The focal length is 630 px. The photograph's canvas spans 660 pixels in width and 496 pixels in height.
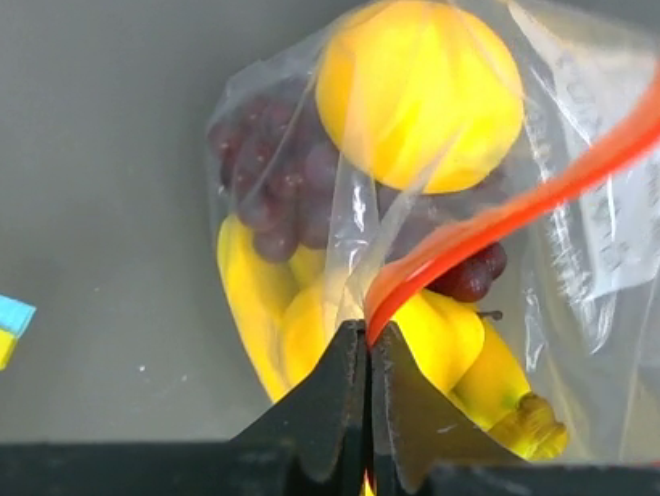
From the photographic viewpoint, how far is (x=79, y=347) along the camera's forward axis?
317 mm

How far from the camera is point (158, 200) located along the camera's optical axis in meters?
0.32

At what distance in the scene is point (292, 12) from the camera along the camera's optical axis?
1.100 feet

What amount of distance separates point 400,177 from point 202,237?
0.14m

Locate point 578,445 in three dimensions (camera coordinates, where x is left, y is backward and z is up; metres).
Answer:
(-0.153, -0.375, -0.121)

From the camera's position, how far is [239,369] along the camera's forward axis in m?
0.33

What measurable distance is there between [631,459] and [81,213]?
1.038ft

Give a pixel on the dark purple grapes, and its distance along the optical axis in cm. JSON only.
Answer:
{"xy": [279, 176], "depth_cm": 25.4}

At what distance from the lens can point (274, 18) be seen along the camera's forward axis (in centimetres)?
33.4

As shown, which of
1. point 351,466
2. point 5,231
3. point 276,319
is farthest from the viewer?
point 5,231

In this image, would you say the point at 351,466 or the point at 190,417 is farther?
the point at 190,417

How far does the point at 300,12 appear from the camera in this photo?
33.6cm

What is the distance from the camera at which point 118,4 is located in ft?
1.04

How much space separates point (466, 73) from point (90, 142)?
0.19 m

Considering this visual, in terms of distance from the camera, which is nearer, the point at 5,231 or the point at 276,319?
the point at 276,319

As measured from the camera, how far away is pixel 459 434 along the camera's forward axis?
0.269 ft

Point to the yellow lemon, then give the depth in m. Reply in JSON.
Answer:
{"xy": [420, 94], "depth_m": 0.214}

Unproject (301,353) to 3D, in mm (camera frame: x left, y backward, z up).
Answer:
(10, -238, -40)

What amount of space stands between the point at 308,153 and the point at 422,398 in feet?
0.53
